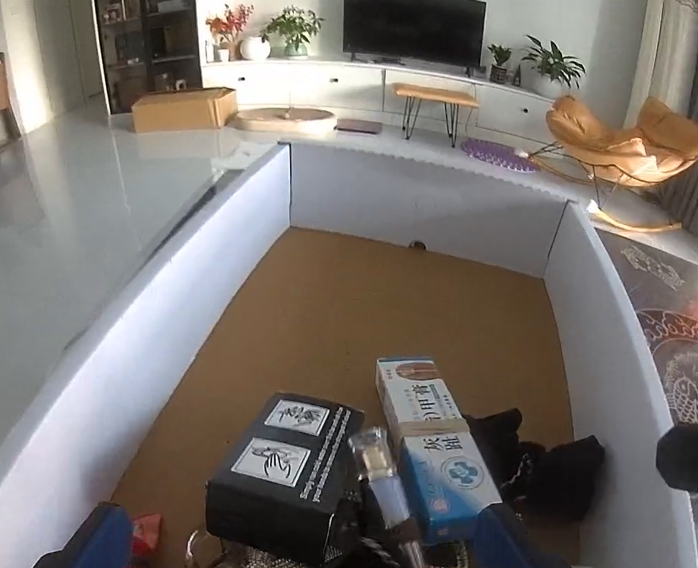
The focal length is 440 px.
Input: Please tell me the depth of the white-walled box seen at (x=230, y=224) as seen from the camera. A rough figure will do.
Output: Around 327 mm.
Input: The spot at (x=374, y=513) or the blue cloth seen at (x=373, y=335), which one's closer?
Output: The camera can't see the blue cloth from here.
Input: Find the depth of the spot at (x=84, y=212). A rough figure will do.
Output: Around 1866 mm.
